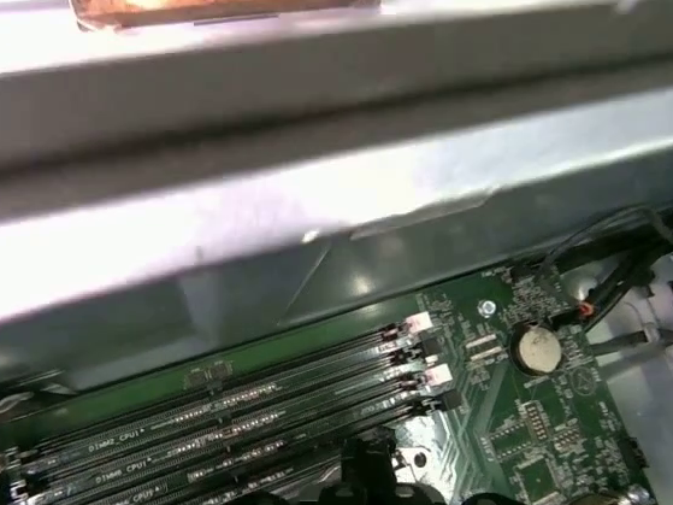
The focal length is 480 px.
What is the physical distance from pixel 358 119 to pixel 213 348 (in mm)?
148

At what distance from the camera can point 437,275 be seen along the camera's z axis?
191 mm

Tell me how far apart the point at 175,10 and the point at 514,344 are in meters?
0.221

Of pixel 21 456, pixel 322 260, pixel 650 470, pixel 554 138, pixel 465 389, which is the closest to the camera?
pixel 554 138

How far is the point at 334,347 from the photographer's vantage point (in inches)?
7.29

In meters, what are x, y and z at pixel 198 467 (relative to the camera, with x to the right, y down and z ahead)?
(-0.048, 0.075, 0.163)

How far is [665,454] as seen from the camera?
0.731ft

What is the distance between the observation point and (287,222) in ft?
0.127

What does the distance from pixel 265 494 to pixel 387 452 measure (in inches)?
1.66

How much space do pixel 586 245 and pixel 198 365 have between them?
203 mm

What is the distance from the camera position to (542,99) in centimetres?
4.8

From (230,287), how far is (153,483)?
4.02 inches

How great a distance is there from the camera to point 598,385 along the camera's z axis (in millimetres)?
211

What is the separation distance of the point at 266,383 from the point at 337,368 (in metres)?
0.028

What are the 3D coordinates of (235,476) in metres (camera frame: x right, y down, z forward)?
(-0.036, 0.079, 0.164)

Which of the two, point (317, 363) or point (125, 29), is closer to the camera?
point (317, 363)

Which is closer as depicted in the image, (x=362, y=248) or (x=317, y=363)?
(x=362, y=248)

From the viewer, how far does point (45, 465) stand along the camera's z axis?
15.1 centimetres

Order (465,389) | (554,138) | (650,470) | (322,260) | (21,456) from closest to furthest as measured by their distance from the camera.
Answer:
1. (554,138)
2. (322,260)
3. (21,456)
4. (465,389)
5. (650,470)

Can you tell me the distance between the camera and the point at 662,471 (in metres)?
0.220

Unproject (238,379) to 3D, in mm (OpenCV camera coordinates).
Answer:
(-36, 47, 175)

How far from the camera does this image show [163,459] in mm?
161

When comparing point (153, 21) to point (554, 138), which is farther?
point (153, 21)
